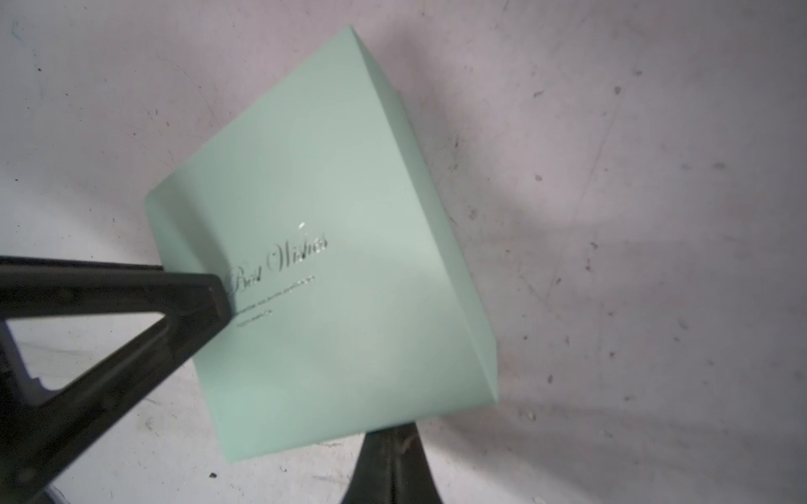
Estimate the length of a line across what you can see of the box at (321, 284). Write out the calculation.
Real size ≈ 9.6 cm
Opposite edges: (261, 98), (369, 430)
Size in the image = √((369 - 261)² + (430 - 98)²) = 349 px
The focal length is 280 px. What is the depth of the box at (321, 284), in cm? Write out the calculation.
Depth = focal length × real size / size in the image = 280 × 9.6 / 349 = 7.7 cm
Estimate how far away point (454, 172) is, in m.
0.086
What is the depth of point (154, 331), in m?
0.080
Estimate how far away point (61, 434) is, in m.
0.060
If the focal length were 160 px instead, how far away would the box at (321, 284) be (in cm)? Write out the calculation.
Depth = focal length × real size / size in the image = 160 × 9.6 / 349 = 4.4 cm
